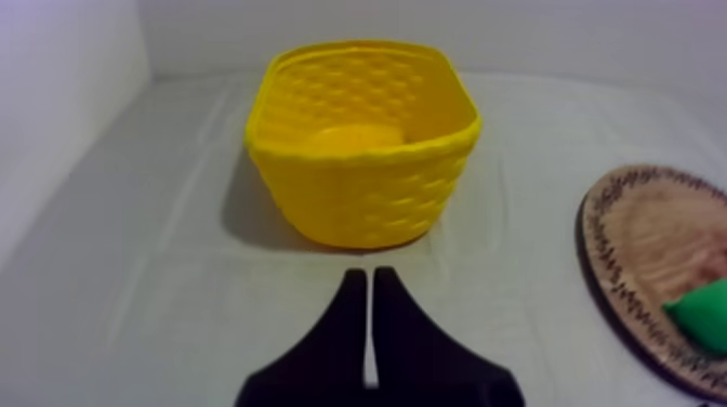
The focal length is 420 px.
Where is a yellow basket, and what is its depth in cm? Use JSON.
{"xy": [361, 88], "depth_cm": 48.5}
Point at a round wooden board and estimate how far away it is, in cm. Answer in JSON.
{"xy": [652, 213], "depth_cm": 40.4}
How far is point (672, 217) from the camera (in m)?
0.399
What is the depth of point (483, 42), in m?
0.629
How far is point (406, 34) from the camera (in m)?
0.625
